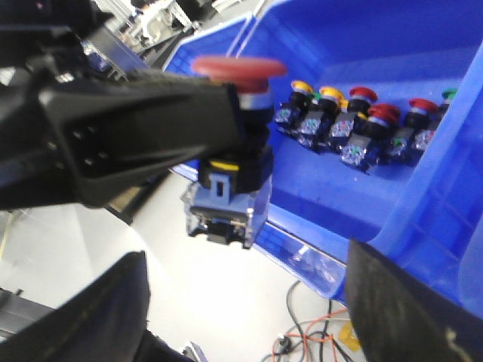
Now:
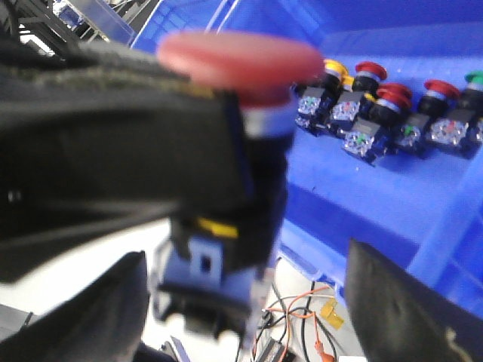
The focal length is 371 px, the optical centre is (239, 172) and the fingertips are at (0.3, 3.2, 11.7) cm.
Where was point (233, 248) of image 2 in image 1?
[236, 177]
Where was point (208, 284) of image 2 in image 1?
[221, 202]
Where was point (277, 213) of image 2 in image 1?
[264, 163]
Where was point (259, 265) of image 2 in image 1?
[253, 192]
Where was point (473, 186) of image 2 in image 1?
[426, 166]
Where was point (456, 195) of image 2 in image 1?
[414, 175]
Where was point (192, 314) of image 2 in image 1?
[211, 233]
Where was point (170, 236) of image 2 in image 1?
[197, 180]
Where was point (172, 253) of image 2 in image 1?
[199, 187]
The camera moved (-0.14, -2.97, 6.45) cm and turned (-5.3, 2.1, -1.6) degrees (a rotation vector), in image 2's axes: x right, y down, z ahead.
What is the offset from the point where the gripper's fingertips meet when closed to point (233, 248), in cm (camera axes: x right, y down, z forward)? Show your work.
Match in image 1: (236, 177)
Lens distortion: small
Corrected for the turn = (236, 177) rotated by (5.3, -2.1, 1.6) degrees = (223, 142)
Shift in y = 142 - 248 = -106 px
Pixels from centre = 142 - 172 = -30 px
Depth = (focal length * move down - pixels from centre * move ahead) / shift = (371 * (-2.97) - (-30) * 6.45) / (-106) = (-1101.87 - (-193.5)) / (-106) = -908.37 / (-106) = 8.6 cm
Right of the camera = (x - centre x) * depth / focal length = (233 - 239) * 8.6 / 371 = -0.1 cm
Down from the camera = (y - centre y) * depth / focal length = (248 - 172) * 8.6 / 371 = 1.8 cm
Offset = (right, down, depth) - fingertips = (-0.1, 1.8, 8.6) - (0.3, 3.2, 11.7) = (-0.4, -1.4, -3.1) cm
Would the fingertips close on that exact spot? no
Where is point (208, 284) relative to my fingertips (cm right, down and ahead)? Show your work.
Match in image 1: (221, 202)
Lens distortion: small
Corrected for the turn = (221, 202) rotated by (5.3, -2.1, 1.6) degrees = (207, 167)
Shift in y = 167 - 284 = -117 px
Pixels from centre = 167 - 172 = -5 px
Depth = (focal length * move down - pixels from centre * move ahead) / shift = (371 * (-2.97) - (-5) * 6.45) / (-117) = (-1101.87 - (-32.25)) / (-117) = -1069.62 / (-117) = 9.1 cm
Right of the camera = (x - centre x) * depth / focal length = (208 - 239) * 9.1 / 371 = -0.8 cm
Down from the camera = (y - centre y) * depth / focal length = (284 - 172) * 9.1 / 371 = 2.7 cm
Offset = (right, down, depth) - fingertips = (-0.8, 2.7, 9.1) - (0.3, 3.2, 11.7) = (-1.1, -0.5, -2.6) cm
Would the fingertips close on that exact spot? maybe
